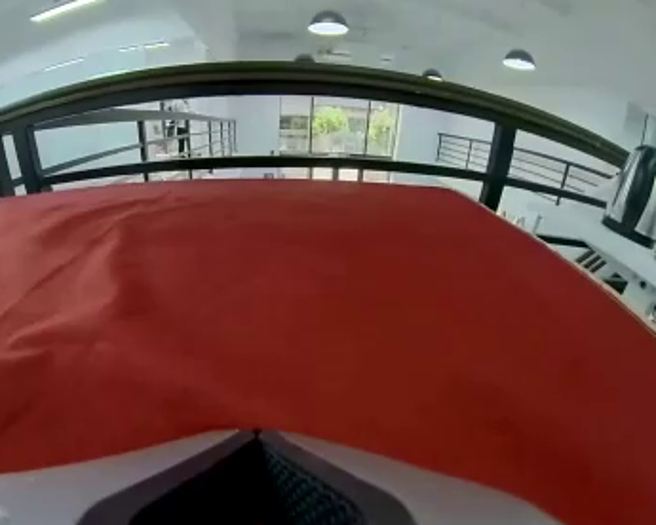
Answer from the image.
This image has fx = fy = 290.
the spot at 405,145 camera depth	8.2 meters
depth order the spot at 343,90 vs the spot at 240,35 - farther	The spot at 240,35
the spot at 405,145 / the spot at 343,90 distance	8.4 meters
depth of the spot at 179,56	4.1 meters
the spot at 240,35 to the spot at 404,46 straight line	3.7 meters
